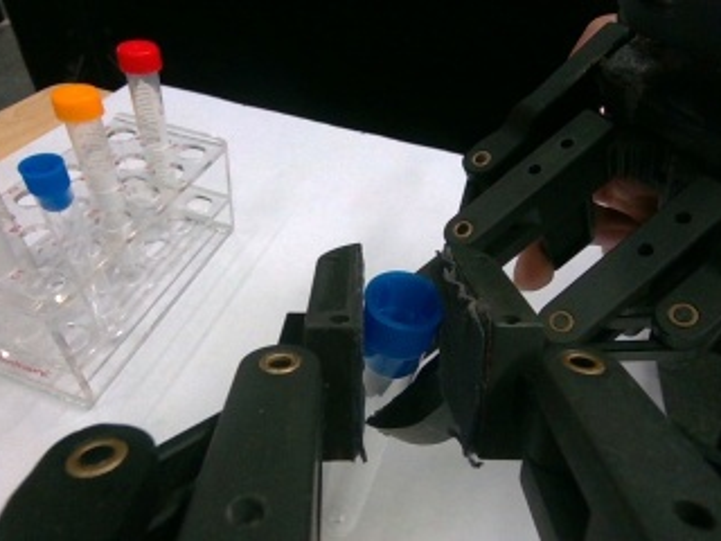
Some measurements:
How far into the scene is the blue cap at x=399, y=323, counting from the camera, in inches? approx. 3.6 inches
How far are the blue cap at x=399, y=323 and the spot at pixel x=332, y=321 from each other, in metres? approx. 0.019 metres
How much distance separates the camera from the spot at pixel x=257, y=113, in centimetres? approx. 48.0 centimetres
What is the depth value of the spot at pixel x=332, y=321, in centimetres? approx. 7.6 centimetres
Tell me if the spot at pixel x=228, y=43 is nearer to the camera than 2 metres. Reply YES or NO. YES
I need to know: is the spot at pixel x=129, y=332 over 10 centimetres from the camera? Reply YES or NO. YES
